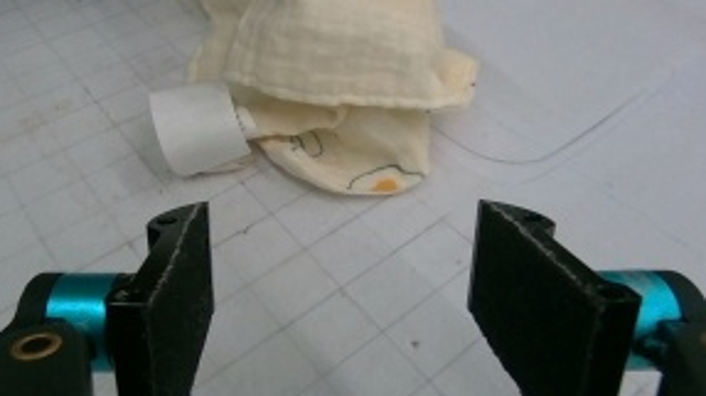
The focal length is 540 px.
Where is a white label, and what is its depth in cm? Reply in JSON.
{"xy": [193, 126], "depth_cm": 19.7}
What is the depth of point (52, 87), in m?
0.239
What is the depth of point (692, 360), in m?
0.062
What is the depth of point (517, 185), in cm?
20.0
